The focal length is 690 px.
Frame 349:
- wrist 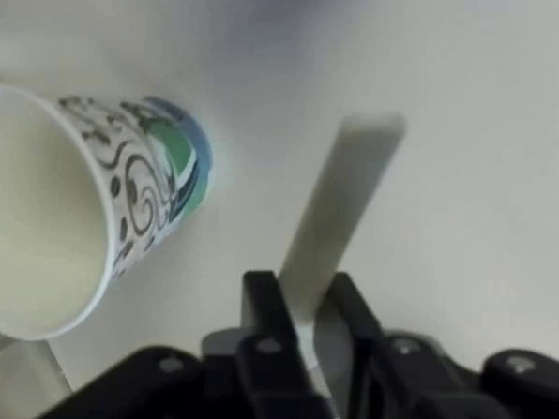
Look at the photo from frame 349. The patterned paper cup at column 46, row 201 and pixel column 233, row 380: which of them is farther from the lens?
The patterned paper cup at column 46, row 201.
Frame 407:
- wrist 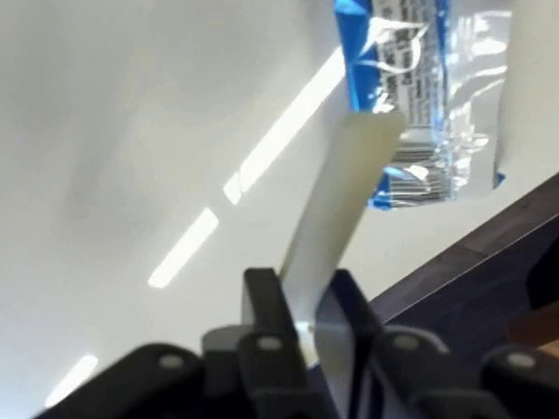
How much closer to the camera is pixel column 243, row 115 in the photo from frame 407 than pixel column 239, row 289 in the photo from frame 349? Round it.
4 inches.
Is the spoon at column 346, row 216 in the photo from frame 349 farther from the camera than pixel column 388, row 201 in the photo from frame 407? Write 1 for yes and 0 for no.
0
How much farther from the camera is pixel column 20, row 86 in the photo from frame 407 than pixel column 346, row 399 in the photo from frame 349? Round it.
3 inches.
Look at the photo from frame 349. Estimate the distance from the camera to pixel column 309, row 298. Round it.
7 inches.
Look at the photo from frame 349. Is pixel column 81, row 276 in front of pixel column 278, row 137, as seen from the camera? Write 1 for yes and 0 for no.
1
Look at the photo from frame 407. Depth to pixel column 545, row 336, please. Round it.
21 inches.
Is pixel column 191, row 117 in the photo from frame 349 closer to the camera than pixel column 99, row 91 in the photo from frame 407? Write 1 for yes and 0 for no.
0
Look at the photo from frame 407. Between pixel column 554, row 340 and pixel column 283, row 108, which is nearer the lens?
Pixel column 283, row 108.
